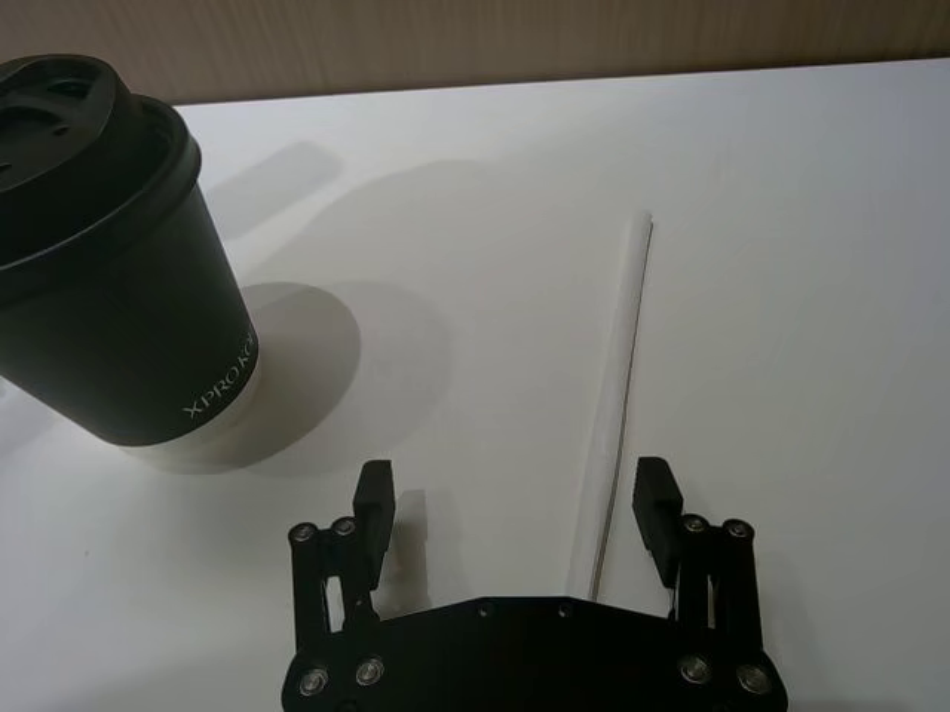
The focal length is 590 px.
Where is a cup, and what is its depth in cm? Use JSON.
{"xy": [112, 269], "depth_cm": 13.9}
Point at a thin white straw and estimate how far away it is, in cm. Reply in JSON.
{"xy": [615, 393], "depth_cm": 20.5}
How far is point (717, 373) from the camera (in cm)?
20.8
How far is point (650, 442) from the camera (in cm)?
19.3
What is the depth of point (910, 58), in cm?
33.1
